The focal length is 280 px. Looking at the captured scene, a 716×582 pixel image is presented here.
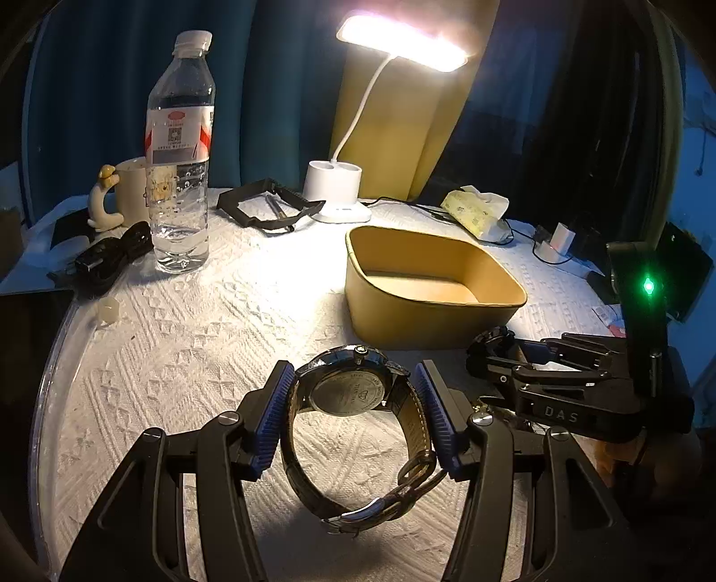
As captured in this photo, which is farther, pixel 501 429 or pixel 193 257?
pixel 193 257

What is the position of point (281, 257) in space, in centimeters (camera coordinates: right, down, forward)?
(-7.8, -3.8, 28.6)

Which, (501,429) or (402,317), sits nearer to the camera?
(501,429)

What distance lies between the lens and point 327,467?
12.9cm

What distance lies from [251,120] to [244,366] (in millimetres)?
396

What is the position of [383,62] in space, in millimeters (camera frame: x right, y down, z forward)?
(35, -279, 248)

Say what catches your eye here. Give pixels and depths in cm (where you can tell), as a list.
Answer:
- black wristwatch (354, 403): 11.3 cm
- clear water bottle (181, 152)
- white desk lamp (336, 188): 40.2 cm
- table (188, 349): 16.6 cm
- cream mug (130, 190): 24.3 cm

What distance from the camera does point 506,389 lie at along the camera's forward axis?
6.28 inches

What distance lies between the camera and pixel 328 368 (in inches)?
4.15

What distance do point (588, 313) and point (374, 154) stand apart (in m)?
0.472

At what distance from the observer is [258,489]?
0.108 meters

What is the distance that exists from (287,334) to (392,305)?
0.270 feet

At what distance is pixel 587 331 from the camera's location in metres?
0.295

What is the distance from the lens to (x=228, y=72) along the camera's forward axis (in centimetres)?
28.8

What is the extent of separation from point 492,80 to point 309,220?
593 mm

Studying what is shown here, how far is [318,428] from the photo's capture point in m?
0.147

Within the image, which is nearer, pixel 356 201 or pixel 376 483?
pixel 376 483

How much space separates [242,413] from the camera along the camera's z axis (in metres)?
0.078
